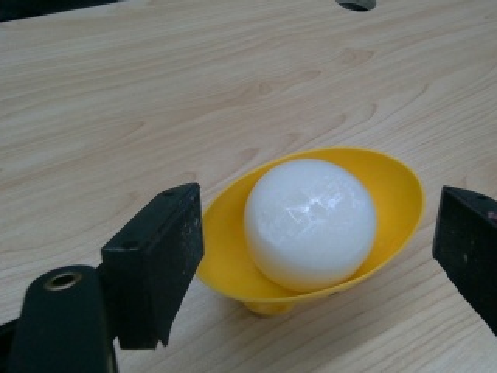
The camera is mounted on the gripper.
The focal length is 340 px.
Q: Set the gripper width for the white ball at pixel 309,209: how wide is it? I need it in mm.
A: 62 millimeters
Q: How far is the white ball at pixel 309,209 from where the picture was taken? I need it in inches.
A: 6.2 inches
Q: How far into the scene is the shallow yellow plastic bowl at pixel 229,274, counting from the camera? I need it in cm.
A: 16.6 centimeters
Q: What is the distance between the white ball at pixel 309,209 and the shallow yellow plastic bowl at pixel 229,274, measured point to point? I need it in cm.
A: 5.2 centimeters
